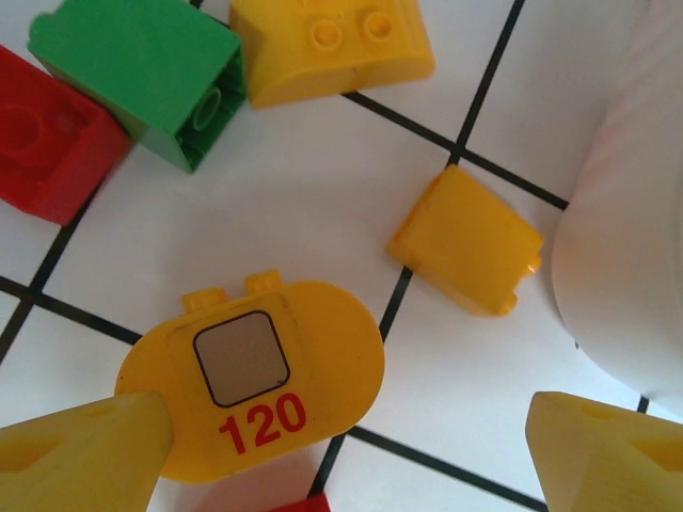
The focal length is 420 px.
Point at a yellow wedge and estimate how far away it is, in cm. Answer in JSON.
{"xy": [466, 240], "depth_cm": 12.8}
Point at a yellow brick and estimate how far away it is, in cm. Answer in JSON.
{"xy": [330, 42], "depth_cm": 12.2}
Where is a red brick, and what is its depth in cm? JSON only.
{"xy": [48, 133], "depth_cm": 10.5}
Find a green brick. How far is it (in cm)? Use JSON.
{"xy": [138, 75], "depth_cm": 10.1}
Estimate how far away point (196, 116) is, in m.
0.109
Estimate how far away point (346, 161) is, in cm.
13.9
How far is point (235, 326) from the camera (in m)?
0.100
